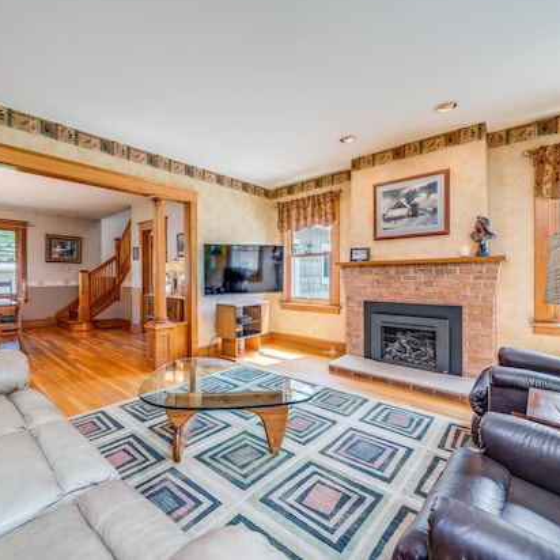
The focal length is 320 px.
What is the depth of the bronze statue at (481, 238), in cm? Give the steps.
Endpoints: (489, 219), (475, 255)
Actual size ≈ 37.5 cm
Size in pixels = sqrt((489 - 475)^2 + (255 - 219)^2) = 39 px
Depth = focal length * actual size / size in pixels = 320 * 37.5 / 39 = 307.7 cm
